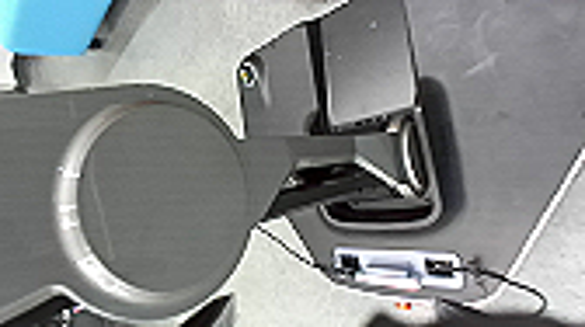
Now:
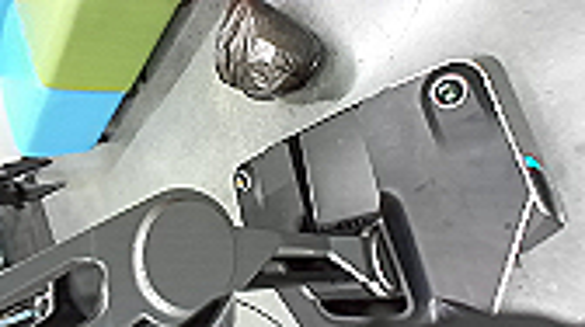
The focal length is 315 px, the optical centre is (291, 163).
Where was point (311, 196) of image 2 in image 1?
[328, 91]
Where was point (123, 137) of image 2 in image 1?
[117, 43]
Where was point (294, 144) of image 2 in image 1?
[314, 29]
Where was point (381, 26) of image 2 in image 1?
out of view
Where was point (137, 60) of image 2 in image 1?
out of view
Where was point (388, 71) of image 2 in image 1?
out of view
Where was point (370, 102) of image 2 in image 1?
out of view
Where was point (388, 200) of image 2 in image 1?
[427, 88]
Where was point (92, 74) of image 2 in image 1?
out of view
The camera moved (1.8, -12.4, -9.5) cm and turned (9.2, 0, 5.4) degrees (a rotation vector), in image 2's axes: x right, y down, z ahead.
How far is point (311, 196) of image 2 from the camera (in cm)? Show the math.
Match in image 1: (328, 91)
Lens distortion: small
Corrected for the turn = (328, 91) rotated by (-9.2, 0, -5.4) degrees = (323, 140)
Parallax in y = 140 - 196 = -56 px
Pixels from centre = 140 - 163 = -23 px
Depth = (focal length * move down - pixels from centre * move ahead) / parallax = (315 * (-12.4) - (-23) * (-9.5)) / (-56) = (-3906 - 218.5) / (-56) = -4124.5 / (-56) = 73.7 cm
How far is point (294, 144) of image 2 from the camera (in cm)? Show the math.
Match in image 1: (314, 29)
Lens distortion: small
Corrected for the turn = (314, 29) rotated by (-9.2, 0, -5.4) degrees = (303, 84)
Parallax in y = 84 - 144 = -60 px
Pixels from centre = 84 - 163 = -79 px
Depth = (focal length * move down - pixels from centre * move ahead) / parallax = (315 * (-12.4) - (-79) * (-9.5)) / (-60) = (-3906 - 750.5) / (-60) = -4656.5 / (-60) = 77.6 cm
